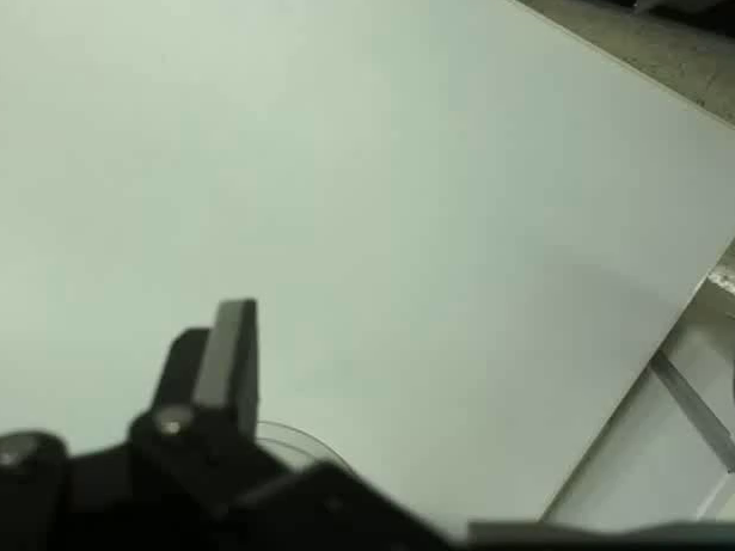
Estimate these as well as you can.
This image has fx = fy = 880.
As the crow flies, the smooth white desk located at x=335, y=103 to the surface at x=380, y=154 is 1.7 inches.
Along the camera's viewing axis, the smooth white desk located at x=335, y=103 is 22.2 inches out.
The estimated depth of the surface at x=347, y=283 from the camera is 23.1 inches.
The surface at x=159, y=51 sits 22.4 inches from the camera.
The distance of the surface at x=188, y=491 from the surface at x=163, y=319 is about 20.4 inches.
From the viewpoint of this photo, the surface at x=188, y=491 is 4.1 inches away.
